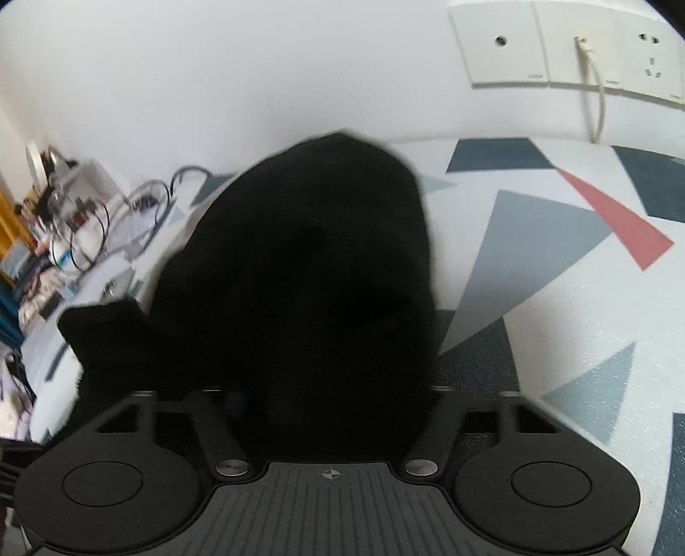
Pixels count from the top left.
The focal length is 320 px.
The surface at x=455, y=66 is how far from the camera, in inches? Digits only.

9.4

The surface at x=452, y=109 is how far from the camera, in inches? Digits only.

11.0

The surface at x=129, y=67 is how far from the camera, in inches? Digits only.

15.5

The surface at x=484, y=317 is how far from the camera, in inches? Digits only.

7.1

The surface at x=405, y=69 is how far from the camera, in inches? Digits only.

10.4

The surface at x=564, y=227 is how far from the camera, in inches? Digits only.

7.4

